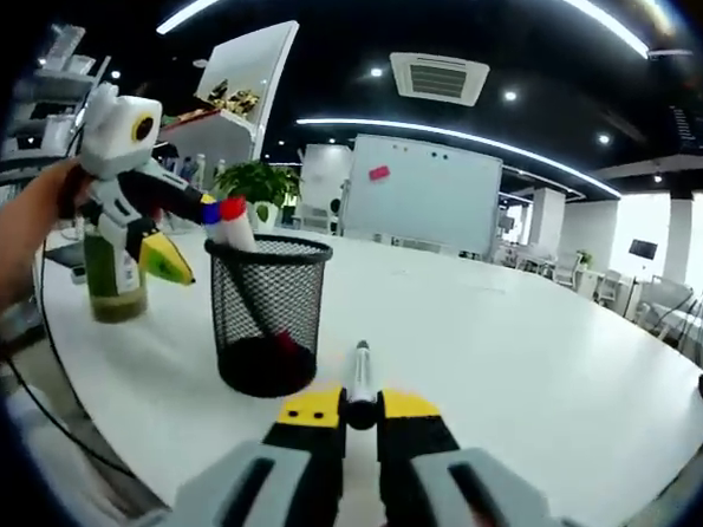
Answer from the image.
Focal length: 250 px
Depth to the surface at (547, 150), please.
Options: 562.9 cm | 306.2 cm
306.2 cm

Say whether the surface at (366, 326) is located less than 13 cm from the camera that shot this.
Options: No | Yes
No

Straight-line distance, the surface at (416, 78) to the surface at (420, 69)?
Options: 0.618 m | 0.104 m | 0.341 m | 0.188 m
0.188 m

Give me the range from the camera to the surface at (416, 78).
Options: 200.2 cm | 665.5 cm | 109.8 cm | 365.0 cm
200.2 cm

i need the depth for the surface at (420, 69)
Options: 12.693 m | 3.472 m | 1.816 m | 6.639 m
1.816 m

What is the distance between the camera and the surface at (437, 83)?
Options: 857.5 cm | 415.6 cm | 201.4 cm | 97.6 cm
201.4 cm

